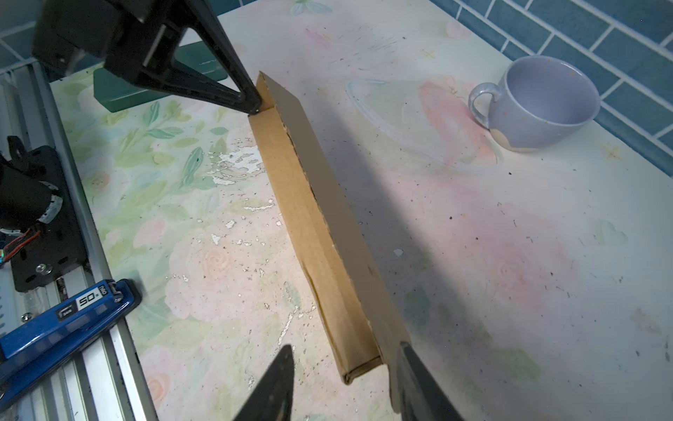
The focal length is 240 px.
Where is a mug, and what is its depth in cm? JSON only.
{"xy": [545, 101], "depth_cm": 35.6}
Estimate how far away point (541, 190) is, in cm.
34.4
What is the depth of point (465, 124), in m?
0.39
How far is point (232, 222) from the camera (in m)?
0.32
